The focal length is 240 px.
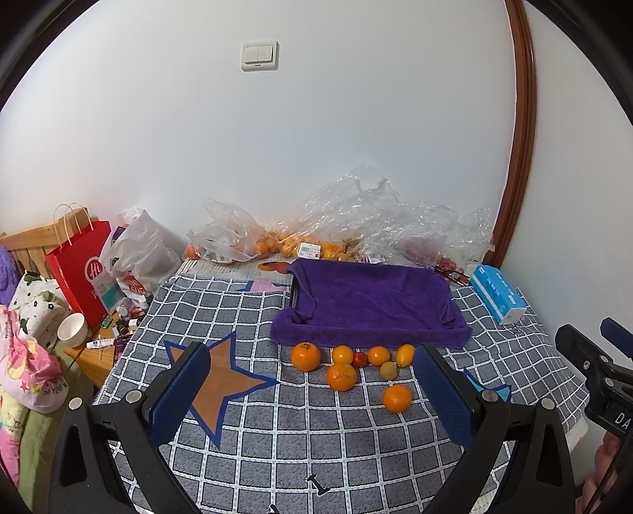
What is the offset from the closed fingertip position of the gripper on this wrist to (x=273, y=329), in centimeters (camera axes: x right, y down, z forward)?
(-6.0, 5.2, 24.5)

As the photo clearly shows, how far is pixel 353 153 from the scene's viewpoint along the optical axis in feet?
1.82

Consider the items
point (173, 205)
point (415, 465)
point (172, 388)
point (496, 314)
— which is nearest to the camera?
point (172, 388)

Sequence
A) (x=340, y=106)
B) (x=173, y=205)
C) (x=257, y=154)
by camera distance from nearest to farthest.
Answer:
(x=340, y=106)
(x=257, y=154)
(x=173, y=205)

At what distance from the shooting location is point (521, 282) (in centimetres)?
56.6

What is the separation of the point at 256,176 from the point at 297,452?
0.59m

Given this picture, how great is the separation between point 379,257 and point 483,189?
43.9 centimetres

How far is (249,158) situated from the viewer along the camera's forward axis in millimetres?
555

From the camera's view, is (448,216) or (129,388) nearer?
(129,388)

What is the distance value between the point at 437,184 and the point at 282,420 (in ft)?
2.21

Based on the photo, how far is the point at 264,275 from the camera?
53.1cm

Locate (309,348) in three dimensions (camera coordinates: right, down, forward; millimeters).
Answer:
(-3, 104, 336)

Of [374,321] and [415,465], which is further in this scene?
[374,321]

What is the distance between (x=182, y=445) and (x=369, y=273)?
1.579 feet

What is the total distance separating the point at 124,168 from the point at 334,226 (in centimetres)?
65.7

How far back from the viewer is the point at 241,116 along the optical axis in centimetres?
49.0

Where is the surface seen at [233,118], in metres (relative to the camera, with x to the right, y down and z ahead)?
(-0.194, -0.389, 0.491)

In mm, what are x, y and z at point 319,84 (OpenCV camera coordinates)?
(18, -456, 453)

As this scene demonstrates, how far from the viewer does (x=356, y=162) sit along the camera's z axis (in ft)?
1.86

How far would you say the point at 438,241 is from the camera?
51.2 centimetres

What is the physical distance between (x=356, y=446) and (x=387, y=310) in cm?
27.6

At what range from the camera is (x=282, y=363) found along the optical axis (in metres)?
0.35

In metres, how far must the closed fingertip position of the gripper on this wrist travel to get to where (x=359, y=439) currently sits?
0.21

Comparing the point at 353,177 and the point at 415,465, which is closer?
the point at 415,465

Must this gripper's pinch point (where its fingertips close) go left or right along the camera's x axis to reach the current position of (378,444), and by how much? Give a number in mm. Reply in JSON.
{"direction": "right", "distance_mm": 82}

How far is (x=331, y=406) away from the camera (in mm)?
291

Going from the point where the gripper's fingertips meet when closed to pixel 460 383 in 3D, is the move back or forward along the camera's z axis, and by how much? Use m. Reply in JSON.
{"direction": "back", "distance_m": 0.059}
